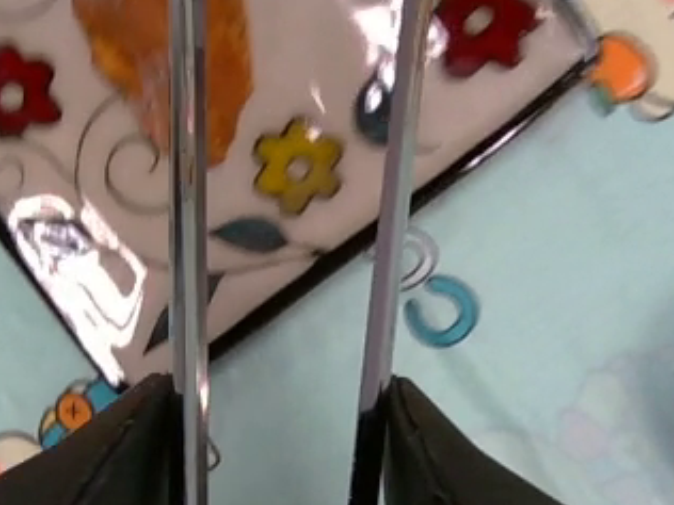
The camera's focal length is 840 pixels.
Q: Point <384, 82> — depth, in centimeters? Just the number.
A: 30.2
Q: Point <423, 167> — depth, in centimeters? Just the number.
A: 29.5
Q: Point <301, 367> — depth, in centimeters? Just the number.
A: 30.9
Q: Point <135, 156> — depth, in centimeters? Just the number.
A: 31.0
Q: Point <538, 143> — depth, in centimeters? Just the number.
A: 30.5
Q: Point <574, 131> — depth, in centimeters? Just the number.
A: 30.4
